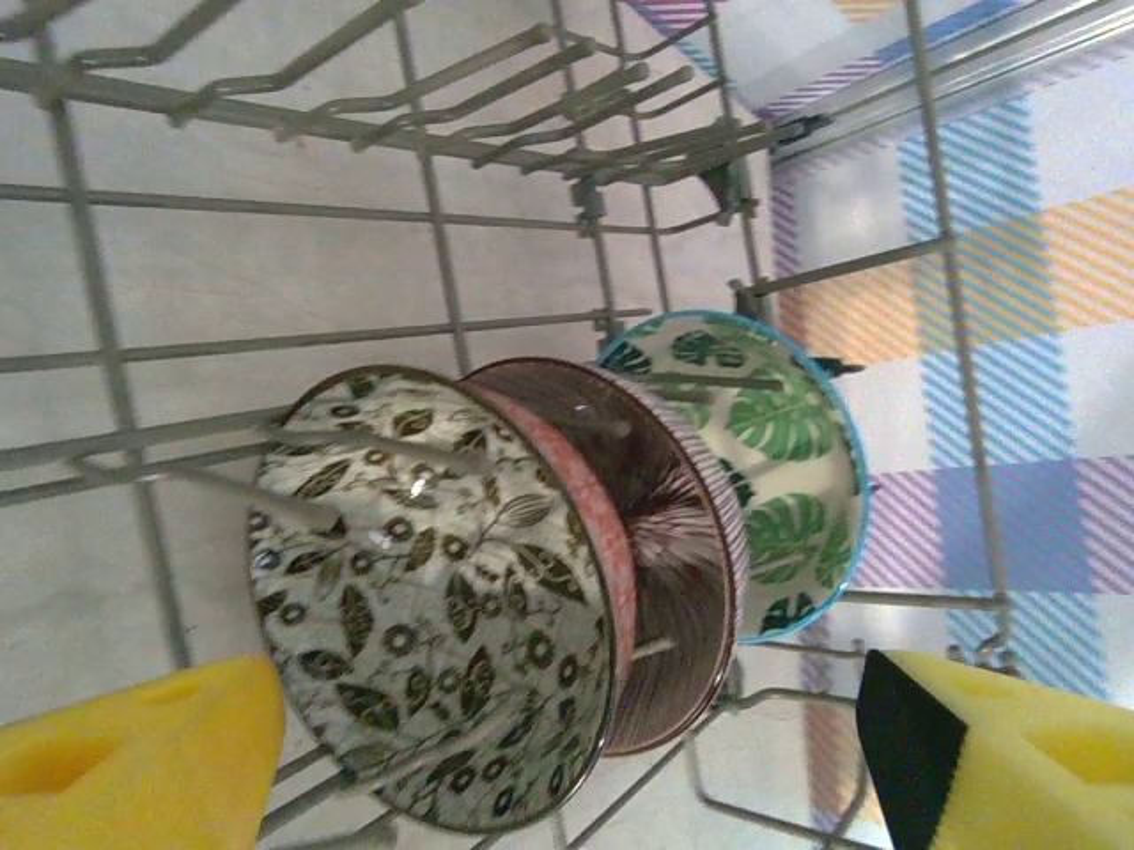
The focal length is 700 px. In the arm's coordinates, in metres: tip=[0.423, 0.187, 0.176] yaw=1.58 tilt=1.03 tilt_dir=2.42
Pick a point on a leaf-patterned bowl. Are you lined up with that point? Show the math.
Leaf-patterned bowl: at (789, 447)
Spot straight below the gripper: (159, 640)
Error right in the picture ≈ 0.162 m
Error up in the picture ≈ 0.064 m
Picture right, in the arm's axes = (cos(yaw), sin(yaw)) = (cos(1.58), sin(1.58)) = (-0.009, 1.000)
Picture up, in the arm's axes = (-sin(yaw), cos(yaw)) = (-1.000, -0.009)
Move = error right · picture right + error up · picture up = 0.162 · (-0.009, 1.000) + 0.064 · (-1.000, -0.009) = (-0.065, 0.161) m
Target = tip + move = (0.423, 0.187) + (-0.065, 0.161) = (0.358, 0.348) m
Length of the move = √((-0.065)² + 0.161²) = 0.174 m
Lined up (within 0.02 m)? 0.174 ≥ 0.02, so no
